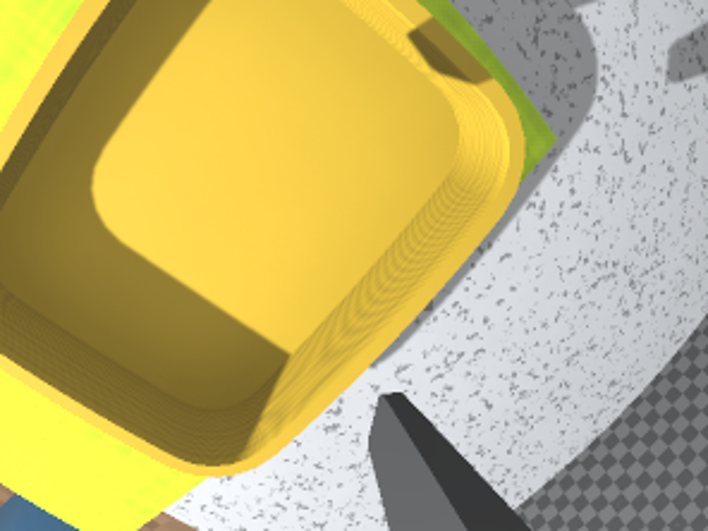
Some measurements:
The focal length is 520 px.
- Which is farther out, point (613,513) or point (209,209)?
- point (613,513)
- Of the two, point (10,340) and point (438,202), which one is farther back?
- point (438,202)
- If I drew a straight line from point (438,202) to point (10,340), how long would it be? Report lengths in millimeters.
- approximately 178 mm
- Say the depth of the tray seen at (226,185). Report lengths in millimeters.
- approximately 192 mm
